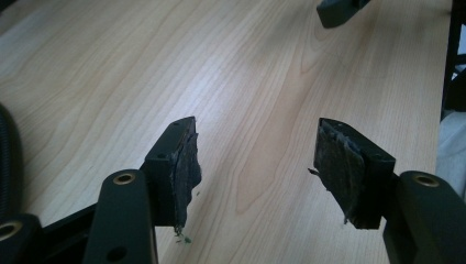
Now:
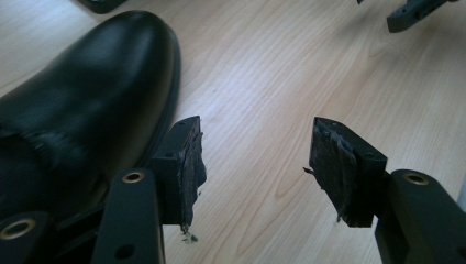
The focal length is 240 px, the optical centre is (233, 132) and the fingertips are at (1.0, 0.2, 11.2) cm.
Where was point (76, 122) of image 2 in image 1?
out of view
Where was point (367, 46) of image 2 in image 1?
[298, 59]
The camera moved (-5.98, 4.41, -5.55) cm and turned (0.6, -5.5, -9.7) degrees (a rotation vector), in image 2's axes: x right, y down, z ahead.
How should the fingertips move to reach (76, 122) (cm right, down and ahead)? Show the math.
In image 1: out of view, so can't triangulate
Depth by eye ≈ 13.4 cm
Right of the camera = (x - centre x) · depth / focal length = (76 - 233) · 13.4 / 240 = -8.8 cm
Down from the camera = (y - centre y) · depth / focal length = (122 - 132) · 13.4 / 240 = -0.6 cm
Offset = (right, down, depth) - fingertips = (-8.8, -0.6, 13.4) - (1.0, 0.2, 11.2) = (-9.8, -0.8, 2.2) cm
Is that point where the fingertips would close? no
